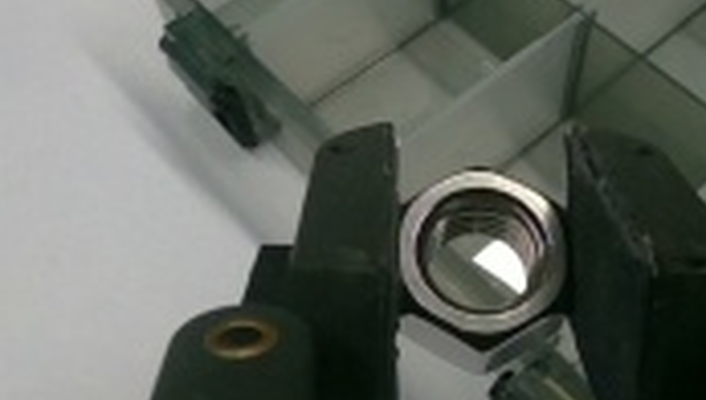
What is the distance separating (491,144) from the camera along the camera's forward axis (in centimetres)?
21.1

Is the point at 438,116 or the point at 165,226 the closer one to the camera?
the point at 438,116

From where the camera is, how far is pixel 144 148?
0.238 m

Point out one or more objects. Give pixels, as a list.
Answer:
- steel nut (475, 251)

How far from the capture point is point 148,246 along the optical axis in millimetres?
223

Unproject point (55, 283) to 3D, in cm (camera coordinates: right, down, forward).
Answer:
(-7.1, 2.0, 21.9)

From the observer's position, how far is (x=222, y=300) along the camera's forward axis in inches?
8.41

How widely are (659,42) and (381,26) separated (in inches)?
3.07

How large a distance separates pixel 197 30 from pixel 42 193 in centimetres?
6.2

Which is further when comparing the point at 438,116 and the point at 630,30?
the point at 630,30

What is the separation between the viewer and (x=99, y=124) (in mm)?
243

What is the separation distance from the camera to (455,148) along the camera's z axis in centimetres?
19.9

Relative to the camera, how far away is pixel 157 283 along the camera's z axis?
21.7 centimetres

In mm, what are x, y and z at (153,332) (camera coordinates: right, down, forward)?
(-46, 30, 211)

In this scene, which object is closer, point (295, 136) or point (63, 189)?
point (295, 136)

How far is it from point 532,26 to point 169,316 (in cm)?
11.2

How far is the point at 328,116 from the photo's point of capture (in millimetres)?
239

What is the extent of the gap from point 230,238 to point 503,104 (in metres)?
0.075
